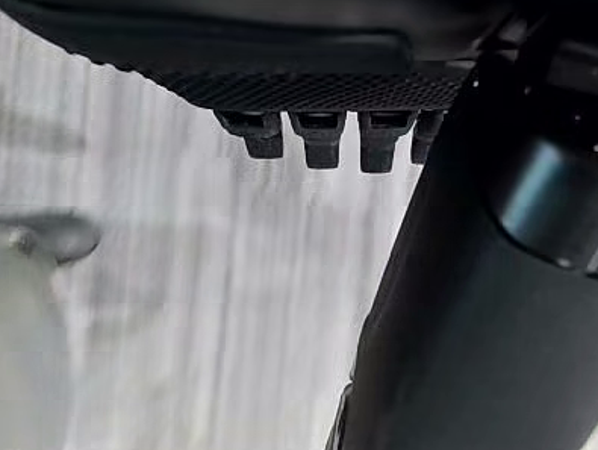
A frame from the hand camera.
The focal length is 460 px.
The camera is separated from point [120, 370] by 0.617 meters.
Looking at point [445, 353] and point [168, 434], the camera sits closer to point [445, 353].
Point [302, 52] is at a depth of 0.061 meters.
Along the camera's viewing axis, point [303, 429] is 0.756 meters out.
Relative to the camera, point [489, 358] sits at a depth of 0.059 meters.
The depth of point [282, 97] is 0.094 meters.
